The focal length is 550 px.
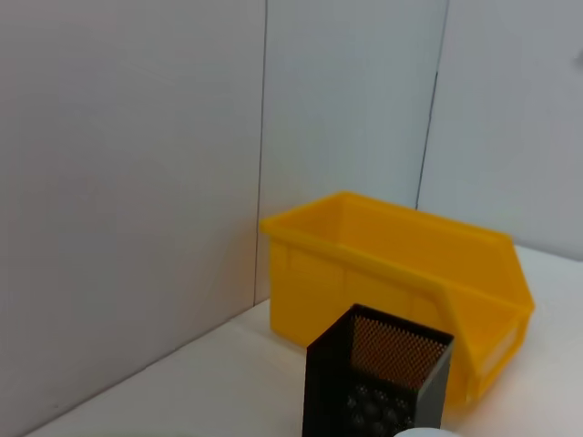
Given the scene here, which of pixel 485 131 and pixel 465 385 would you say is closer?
pixel 465 385

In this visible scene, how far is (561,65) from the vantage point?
0.748 meters

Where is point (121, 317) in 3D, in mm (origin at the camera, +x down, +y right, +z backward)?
(80, -135, -461)

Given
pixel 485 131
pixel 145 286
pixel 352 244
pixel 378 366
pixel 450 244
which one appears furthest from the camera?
pixel 485 131

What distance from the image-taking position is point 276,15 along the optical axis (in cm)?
52.8

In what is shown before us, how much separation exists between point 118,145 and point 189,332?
0.667 ft

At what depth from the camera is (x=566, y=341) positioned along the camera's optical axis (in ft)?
1.884

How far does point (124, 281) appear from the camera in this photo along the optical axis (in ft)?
1.492

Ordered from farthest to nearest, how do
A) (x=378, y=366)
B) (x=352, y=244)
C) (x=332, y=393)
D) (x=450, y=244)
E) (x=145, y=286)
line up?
(x=352, y=244) > (x=450, y=244) > (x=145, y=286) > (x=378, y=366) > (x=332, y=393)

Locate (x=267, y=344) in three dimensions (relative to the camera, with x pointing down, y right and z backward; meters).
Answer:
(0.120, -0.018, -0.539)

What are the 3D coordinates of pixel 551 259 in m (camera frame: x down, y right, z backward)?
(0.053, 0.372, -0.784)

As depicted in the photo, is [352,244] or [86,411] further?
[352,244]

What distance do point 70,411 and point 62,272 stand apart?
4.58 inches

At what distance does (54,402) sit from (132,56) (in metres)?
0.268

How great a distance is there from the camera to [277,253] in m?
0.514

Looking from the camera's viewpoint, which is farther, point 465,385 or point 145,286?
point 145,286

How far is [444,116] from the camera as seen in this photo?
856 mm

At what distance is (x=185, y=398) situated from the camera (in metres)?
0.458

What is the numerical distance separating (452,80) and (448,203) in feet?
0.619

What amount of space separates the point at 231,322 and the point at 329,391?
9.94 inches

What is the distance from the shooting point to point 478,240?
52.0cm

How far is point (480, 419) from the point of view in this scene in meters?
0.453

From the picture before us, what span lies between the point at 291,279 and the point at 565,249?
1.597ft
